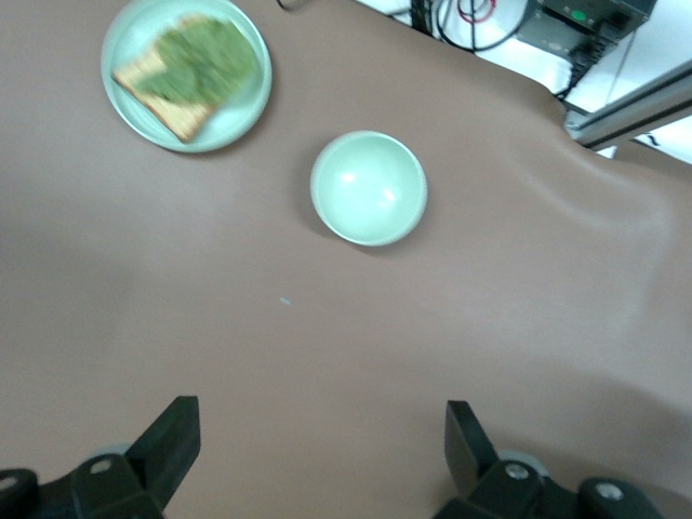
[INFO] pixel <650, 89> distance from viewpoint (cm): 43.4
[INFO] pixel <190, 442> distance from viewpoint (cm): 14.4
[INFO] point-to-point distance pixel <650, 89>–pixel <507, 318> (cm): 30.6
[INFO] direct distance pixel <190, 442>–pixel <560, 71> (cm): 65.0
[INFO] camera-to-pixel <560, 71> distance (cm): 58.1
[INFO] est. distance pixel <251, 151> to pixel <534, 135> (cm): 38.5
